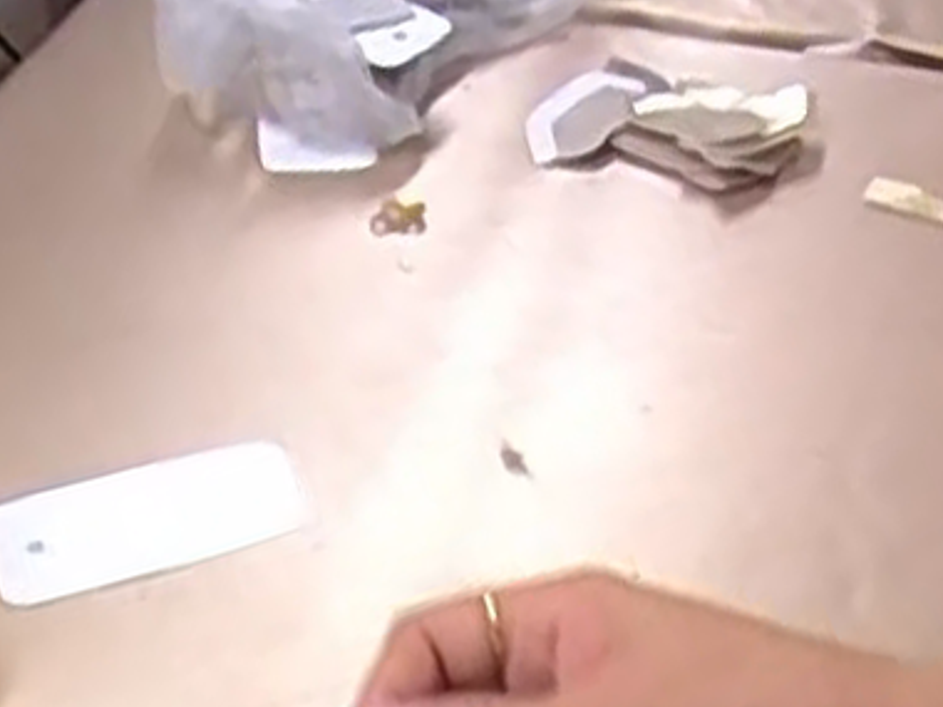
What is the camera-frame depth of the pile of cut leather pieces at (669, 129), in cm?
83.6
